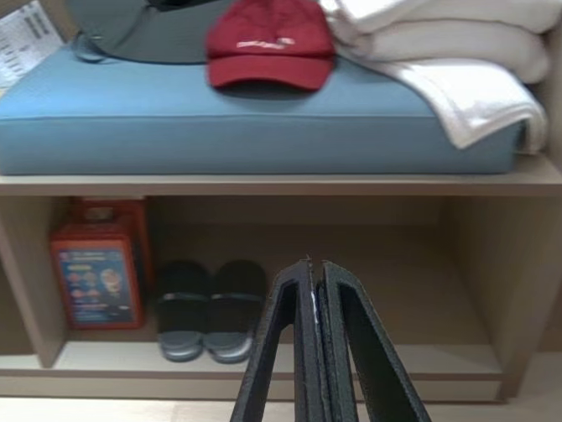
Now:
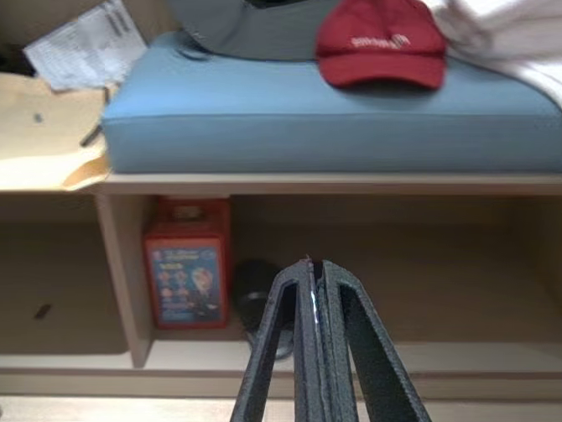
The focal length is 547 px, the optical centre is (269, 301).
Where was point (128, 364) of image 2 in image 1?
[38, 365]
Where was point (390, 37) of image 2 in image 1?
[276, 39]
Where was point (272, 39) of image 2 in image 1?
[167, 41]
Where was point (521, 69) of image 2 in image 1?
[401, 71]
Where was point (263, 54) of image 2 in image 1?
[157, 57]
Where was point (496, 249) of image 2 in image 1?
[423, 250]
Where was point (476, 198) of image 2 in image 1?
[406, 199]
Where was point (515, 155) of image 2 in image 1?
[393, 156]
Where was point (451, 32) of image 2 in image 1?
[344, 34]
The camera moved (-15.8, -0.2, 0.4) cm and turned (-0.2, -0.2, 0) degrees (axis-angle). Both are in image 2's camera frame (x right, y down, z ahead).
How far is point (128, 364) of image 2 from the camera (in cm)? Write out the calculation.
Same point in image 1: (38, 365)
Lens distortion: small
Without the rotation = (38, 365) rotated by (0.2, 0.2, 0) degrees = (40, 363)
Shift in x = 40 - 128 = -88 px
Pixels from centre = 40 - 269 = -229 px
Depth = (focal length · move right - pixels from centre · move ahead) / shift = (547 · (-15.8) - (-229) · 0.4) / (-88) = (-8642.6 - (-91.6)) / (-88) = -8551 / (-88) = 97.2 cm
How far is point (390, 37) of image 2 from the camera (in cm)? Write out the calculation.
Same point in image 1: (276, 39)
Lens distortion: small
Without the rotation = (276, 39) rotated by (0.2, 0.2, 0) degrees = (278, 37)
Shift in x = 278 - 390 = -112 px
Pixels from centre = 278 - 269 = 9 px
Depth = (focal length · move right - pixels from centre · move ahead) / shift = (547 · (-15.8) - 9 · 0.4) / (-112) = (-8642.6 - 3.6) / (-112) = -8646.2 / (-112) = 77.2 cm
